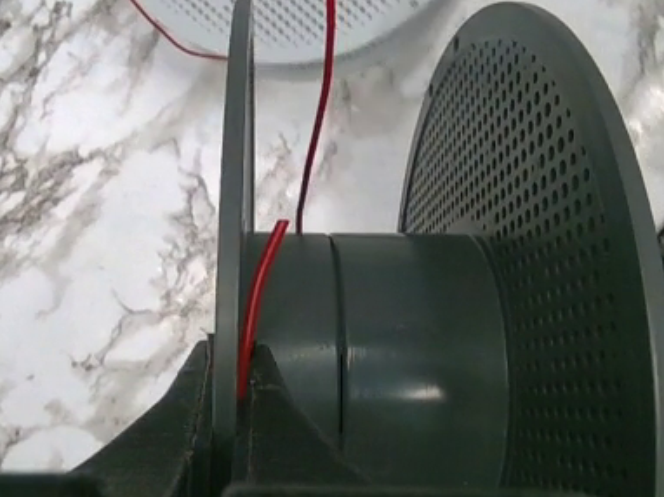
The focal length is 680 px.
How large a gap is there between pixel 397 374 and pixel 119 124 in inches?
11.93

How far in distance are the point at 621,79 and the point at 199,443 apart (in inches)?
14.31

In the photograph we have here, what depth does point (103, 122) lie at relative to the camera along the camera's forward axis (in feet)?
1.336

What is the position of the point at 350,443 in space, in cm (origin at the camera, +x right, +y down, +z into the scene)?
(0.4, 4.6, 16.0)

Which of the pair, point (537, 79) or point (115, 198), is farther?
point (115, 198)

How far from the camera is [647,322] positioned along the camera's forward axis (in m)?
0.118

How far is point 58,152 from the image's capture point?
411 millimetres

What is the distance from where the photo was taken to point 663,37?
38.3 cm

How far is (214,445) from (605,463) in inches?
3.07

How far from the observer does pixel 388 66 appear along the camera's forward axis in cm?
39.3

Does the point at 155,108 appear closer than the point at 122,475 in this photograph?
No

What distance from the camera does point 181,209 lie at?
1.344ft

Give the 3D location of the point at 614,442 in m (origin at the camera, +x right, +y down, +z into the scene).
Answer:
(0.050, 0.035, 0.126)

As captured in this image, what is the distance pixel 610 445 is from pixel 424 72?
29.8cm

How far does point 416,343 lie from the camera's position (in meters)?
0.166

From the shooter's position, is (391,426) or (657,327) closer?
(657,327)

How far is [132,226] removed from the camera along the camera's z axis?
413mm
